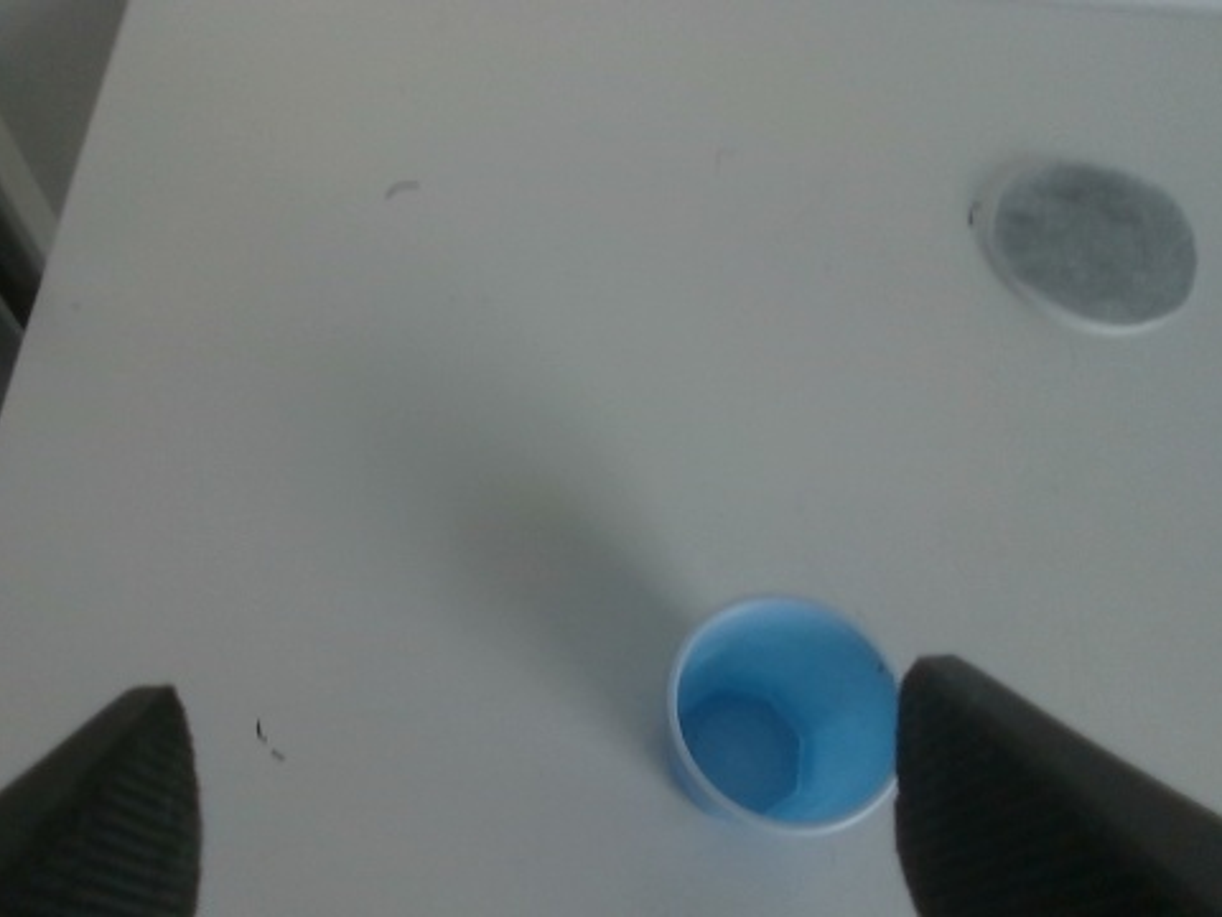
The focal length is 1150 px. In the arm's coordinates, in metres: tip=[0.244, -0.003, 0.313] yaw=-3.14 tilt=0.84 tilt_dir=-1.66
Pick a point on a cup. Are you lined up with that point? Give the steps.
Cup: pixel (782, 714)
Going straight down, the gripper lands: below the image
Gap right in the image ≈ 0.110 m
Gap up in the image ≈ 0.077 m
Image right, in the arm's axes = (cos(yaw), sin(yaw)) = (cos(-3.14), sin(-3.14)) = (-1.000, -0.002)
Image up, in the arm's axes = (-sin(yaw), cos(yaw)) = (0.002, -1.000)
Move = gap right × image right + gap up × image up = 0.110 × (-1.000, -0.002) + 0.077 × (0.002, -1.000) = (-0.110, -0.077) m
Target = tip + move = (0.244, -0.003) + (-0.110, -0.077) = (0.134, -0.080) m
Distance to move = √((-0.110)² + (-0.077)²) = 0.134 m
Lined up (within 0.02 m)? 0.134 ≥ 0.02, so no
